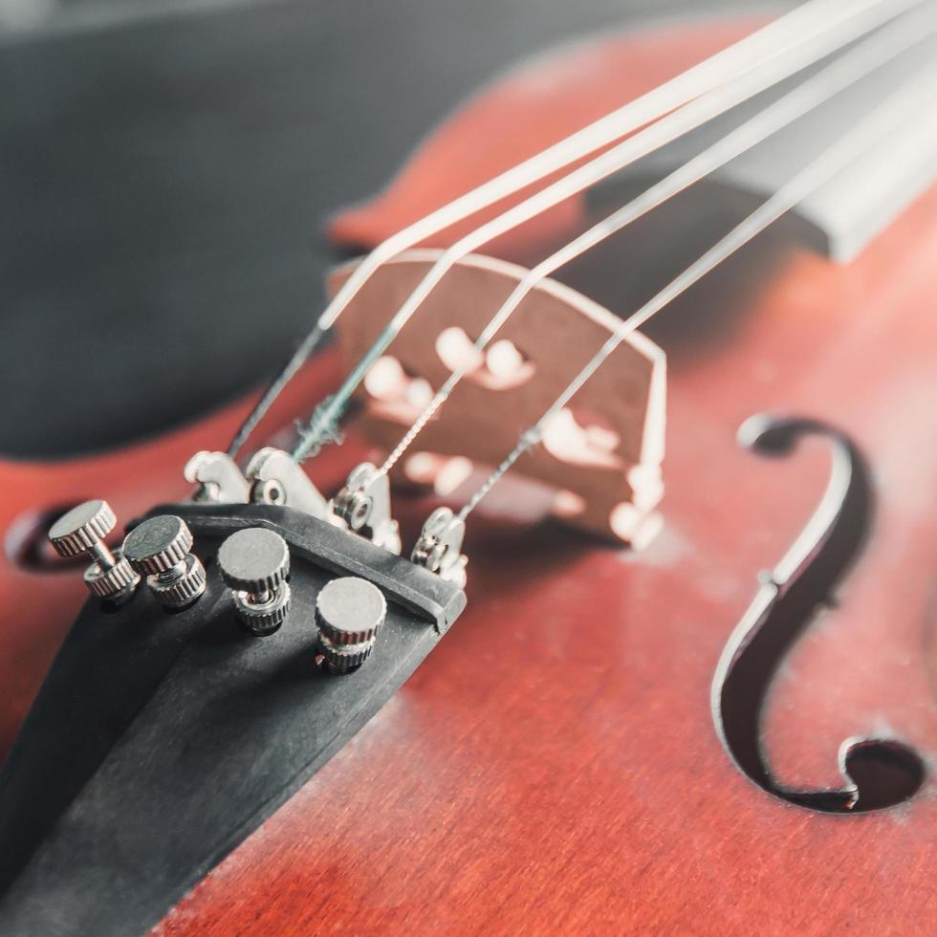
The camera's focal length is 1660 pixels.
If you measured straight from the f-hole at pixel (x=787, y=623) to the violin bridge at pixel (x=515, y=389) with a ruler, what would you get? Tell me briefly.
Roughly 40 mm in a straight line.
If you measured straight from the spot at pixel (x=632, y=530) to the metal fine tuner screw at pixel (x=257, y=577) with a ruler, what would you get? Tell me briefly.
Roughly 52 mm in a straight line.
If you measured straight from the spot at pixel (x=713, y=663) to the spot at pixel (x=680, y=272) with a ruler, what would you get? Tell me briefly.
Roughly 74 mm in a straight line.
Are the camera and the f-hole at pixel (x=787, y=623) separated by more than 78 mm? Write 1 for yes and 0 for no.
1
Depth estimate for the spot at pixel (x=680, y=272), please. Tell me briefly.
Roughly 233 mm from the viewpoint.
